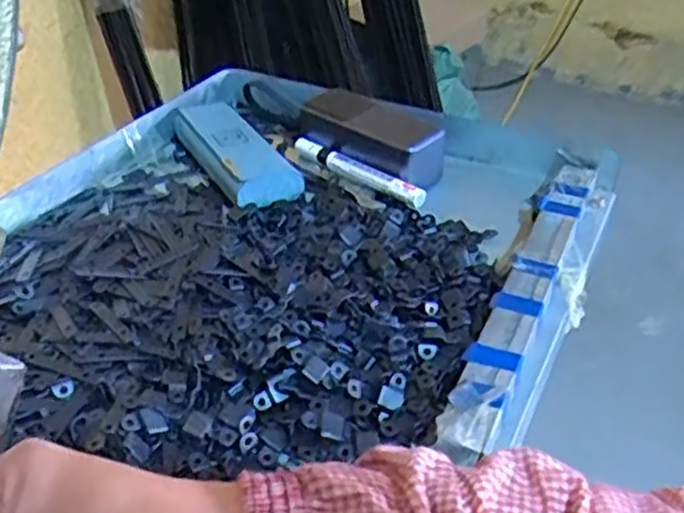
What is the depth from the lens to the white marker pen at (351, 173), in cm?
64.3
